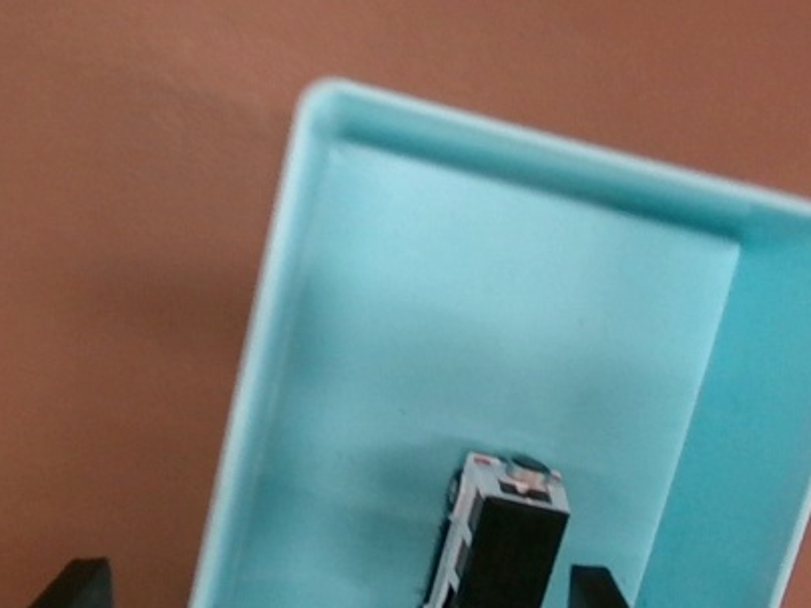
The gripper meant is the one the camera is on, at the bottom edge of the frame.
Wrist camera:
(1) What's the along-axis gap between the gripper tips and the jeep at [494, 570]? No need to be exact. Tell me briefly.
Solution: Estimated 19 cm.
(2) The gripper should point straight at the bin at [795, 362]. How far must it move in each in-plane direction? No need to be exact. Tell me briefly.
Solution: Slide 19 cm right and 1 cm up.
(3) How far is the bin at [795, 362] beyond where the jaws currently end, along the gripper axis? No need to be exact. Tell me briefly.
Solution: Roughly 18 cm.
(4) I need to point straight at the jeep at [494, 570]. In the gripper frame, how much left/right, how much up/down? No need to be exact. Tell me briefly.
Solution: It's 6 cm right and 9 cm down.
